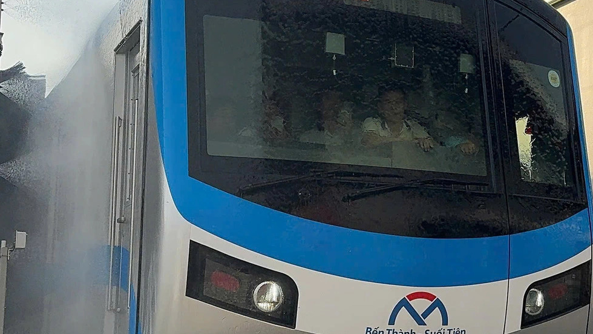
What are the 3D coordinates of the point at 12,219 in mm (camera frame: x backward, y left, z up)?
(-7940, 2268, -424)

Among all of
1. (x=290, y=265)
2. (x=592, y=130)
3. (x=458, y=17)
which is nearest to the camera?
(x=290, y=265)

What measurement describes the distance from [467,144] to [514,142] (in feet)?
0.99

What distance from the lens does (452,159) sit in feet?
15.6

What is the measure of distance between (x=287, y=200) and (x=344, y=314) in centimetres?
58

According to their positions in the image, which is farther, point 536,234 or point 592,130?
point 592,130

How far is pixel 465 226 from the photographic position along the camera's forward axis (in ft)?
15.0

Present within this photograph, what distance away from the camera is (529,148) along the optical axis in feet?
16.5

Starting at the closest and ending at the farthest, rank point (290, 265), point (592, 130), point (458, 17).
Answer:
point (290, 265) → point (458, 17) → point (592, 130)

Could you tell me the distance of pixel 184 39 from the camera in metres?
4.54

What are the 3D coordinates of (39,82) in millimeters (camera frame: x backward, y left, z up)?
(-8562, 2208, 722)

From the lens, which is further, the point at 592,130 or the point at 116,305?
the point at 592,130

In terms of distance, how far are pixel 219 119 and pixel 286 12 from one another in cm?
67

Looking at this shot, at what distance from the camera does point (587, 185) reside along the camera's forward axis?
522 cm

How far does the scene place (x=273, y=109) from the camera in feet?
14.8

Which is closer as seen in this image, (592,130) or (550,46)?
(550,46)

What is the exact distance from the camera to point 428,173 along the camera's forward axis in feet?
15.3

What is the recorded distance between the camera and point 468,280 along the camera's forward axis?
4498 mm

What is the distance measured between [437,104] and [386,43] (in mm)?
406

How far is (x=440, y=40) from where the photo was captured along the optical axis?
16.2ft

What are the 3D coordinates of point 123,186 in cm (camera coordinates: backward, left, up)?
(-534, 94, -11)

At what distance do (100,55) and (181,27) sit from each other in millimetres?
1887

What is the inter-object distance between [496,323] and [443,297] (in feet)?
1.13
